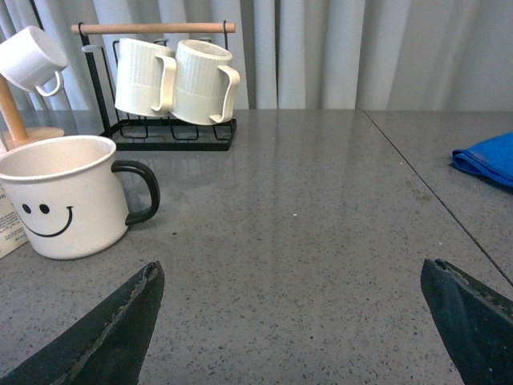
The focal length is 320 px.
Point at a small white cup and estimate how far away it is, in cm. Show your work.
Position in the image: (147, 64)
Opposite edges: (142, 115), (148, 43)
Size in the image = sqrt((148 - 142)^2 + (115 - 43)^2) = 72 px
Actual size ≈ 9.7 cm
Depth = focal length * actual size / size in the image = 320 * 9.7 / 72 = 43.1 cm
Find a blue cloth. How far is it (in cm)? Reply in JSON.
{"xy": [489, 158], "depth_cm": 40.9}
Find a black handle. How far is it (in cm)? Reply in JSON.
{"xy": [131, 166], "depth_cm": 28.4}
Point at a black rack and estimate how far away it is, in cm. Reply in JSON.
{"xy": [141, 132], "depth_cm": 58.4}
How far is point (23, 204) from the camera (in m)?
0.250
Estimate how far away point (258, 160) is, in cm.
47.6
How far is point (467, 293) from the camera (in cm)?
8.0
